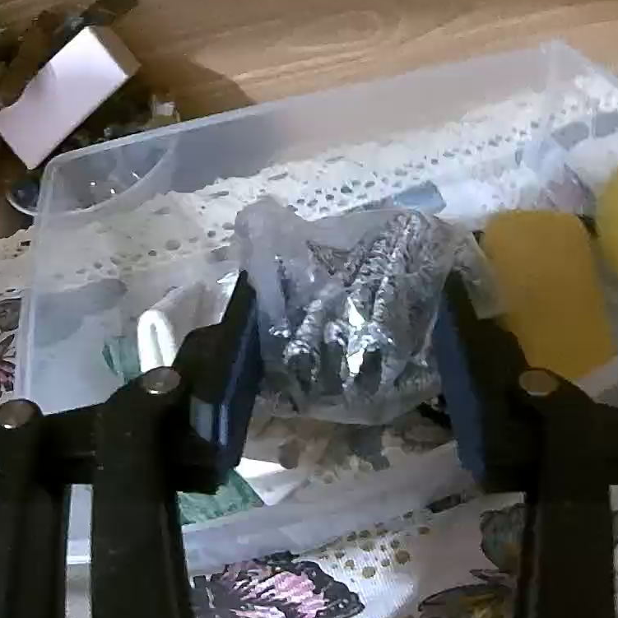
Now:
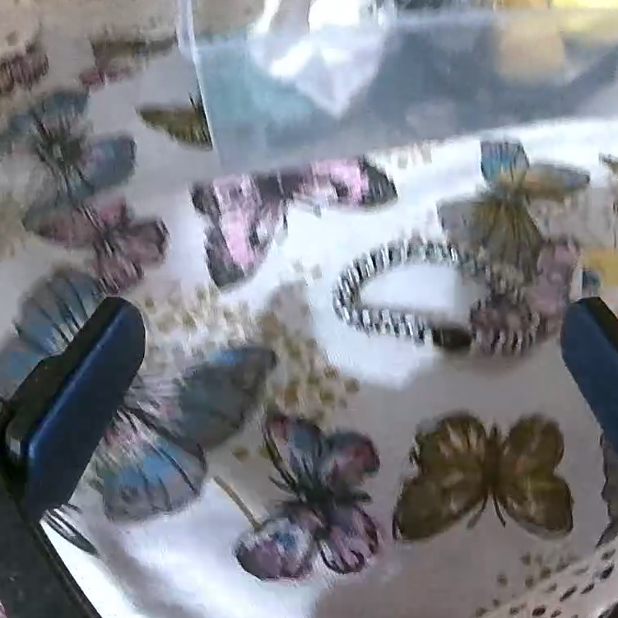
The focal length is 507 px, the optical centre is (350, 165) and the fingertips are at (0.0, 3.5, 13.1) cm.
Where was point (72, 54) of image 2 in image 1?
out of view
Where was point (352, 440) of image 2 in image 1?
out of view
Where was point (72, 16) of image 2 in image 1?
out of view
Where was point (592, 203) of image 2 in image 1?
out of view
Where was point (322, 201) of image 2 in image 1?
out of view
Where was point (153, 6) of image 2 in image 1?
[52, 260]
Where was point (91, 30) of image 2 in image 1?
out of view
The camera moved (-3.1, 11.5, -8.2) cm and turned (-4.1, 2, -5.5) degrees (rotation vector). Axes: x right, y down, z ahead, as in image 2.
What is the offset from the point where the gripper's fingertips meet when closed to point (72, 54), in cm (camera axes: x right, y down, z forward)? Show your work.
Match in image 1: out of view, so can't triangulate
Depth ≈ 27.0 cm
Right of the camera ≈ -17.0 cm
Down from the camera ≈ -6.8 cm
Offset = (right, down, depth) - fingertips = (-17.0, -6.8, 27.0) - (0.0, 3.5, 13.1) = (-17.0, -10.3, 13.9) cm
Between the fingers? no
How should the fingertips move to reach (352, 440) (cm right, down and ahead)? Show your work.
Match in image 1: out of view, so can't triangulate
Depth ≈ 13.4 cm
Right of the camera ≈ 0.1 cm
Down from the camera ≈ 8.1 cm
Offset = (right, down, depth) - fingertips = (0.1, 8.1, 13.4) - (0.0, 3.5, 13.1) = (0.1, 4.6, 0.3) cm
Between the fingers? no
